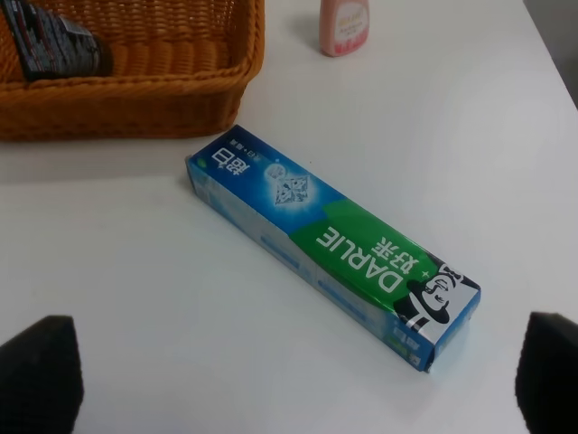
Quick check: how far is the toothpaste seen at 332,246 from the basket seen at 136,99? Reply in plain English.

That's roughly 7.9 in.

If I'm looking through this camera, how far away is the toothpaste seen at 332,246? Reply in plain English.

It's 15.1 in away.

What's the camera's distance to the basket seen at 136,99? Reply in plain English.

The basket seen at 136,99 sits about 17.5 in away.

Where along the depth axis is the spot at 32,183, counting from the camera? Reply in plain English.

Roughly 19.0 in from the viewpoint.

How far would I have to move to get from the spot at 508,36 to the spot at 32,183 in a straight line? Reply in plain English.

It's about 19.3 in.

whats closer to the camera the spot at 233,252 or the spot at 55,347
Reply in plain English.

The nearer one is the spot at 55,347.

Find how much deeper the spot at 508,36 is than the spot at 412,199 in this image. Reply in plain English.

My estimate is 4.8 in.

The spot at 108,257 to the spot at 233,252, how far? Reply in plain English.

Roughly 3.9 in in a straight line.

